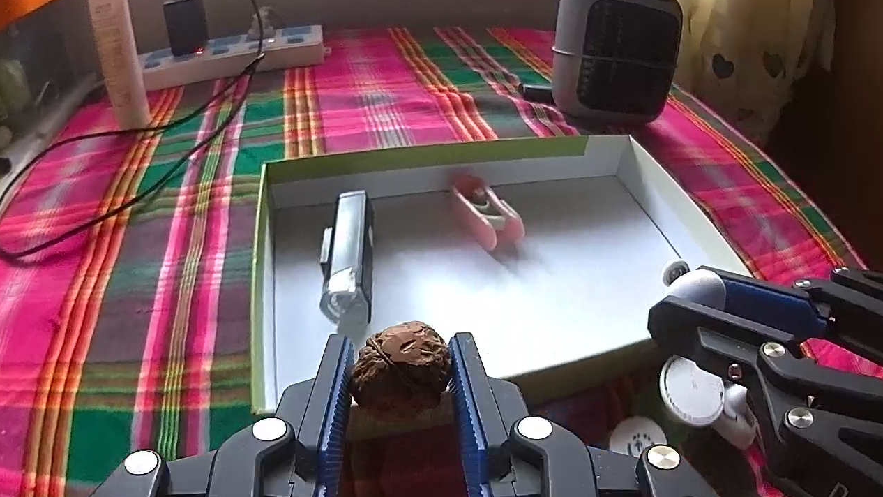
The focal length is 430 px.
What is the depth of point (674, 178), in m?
0.297
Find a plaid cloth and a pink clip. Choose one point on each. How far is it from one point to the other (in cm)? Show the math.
Plaid cloth: pixel (95, 352), depth ~ 17.4 cm
Pink clip: pixel (487, 217), depth ~ 22.9 cm
Gap across the image ~ 21.4 cm
Depth gap = 22.9 - 17.4 = 5.5 cm
Total distance = sqrt(gap across the image**2 + depth gap**2) = sqrt(21.4**2 + 5.5**2) = 22.1 cm
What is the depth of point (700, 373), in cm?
14.0
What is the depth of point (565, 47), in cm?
31.3
